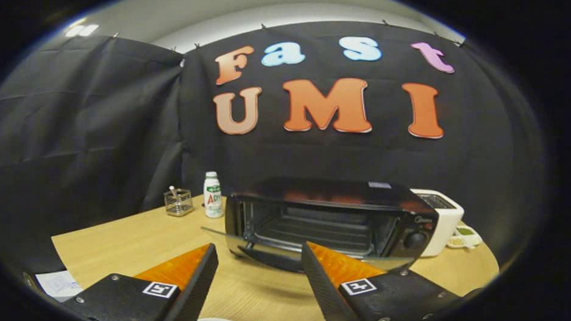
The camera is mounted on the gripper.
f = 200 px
Query: Straight-line distance, point 271,102 to point 353,158, in cm?
Result: 46 cm
Query: the camera and the white bottle seen at 213,194 less than 43 cm apart? Reply YES or NO.
Result: NO
Query: By what amount is point 277,212 deeper than point 245,278, in cm?
Result: 21 cm
Query: Could you check if point 150,162 is closer to the camera than 200 cm? Reply YES or NO.
Result: YES
Query: Checking: how far is point 407,89 from my camera right now, in cm?
Result: 66 cm
Query: So is point 353,158 further from the camera than 52 cm, would you say? Reply YES or NO.
Result: YES
